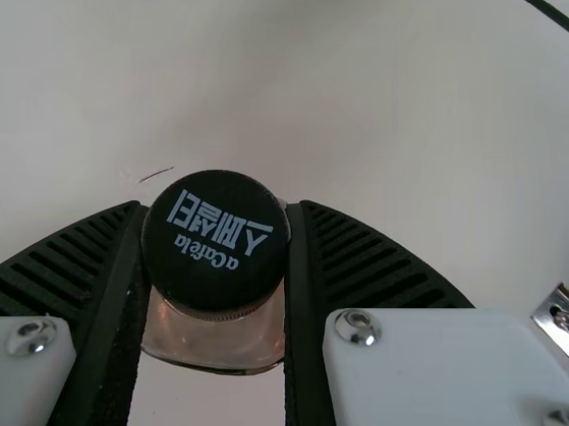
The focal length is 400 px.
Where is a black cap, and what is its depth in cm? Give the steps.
Pixel: (217, 230)
Opposite edges: (203, 317), (225, 170)
Apparent size = √((225 - 203)² + (317 - 170)²) = 149 px
Physical size ≈ 4.0 cm
Distance = focal length · physical size / apparent size = 400 · 4.0 / 149 = 10.7 cm
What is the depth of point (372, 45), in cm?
35.7
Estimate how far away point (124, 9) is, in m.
0.355
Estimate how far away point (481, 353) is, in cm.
6.3
